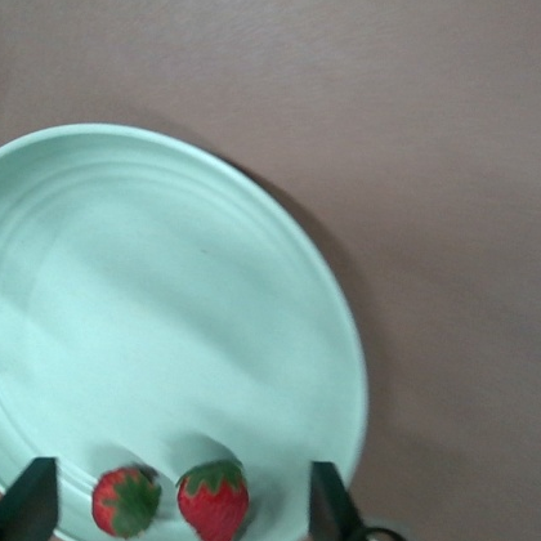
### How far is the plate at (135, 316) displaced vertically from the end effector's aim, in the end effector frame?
About 2.1 inches up.

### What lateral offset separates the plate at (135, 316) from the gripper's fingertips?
Maybe 1.0 inches to the left.

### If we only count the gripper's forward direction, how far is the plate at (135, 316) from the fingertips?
Looks like 2.3 inches.

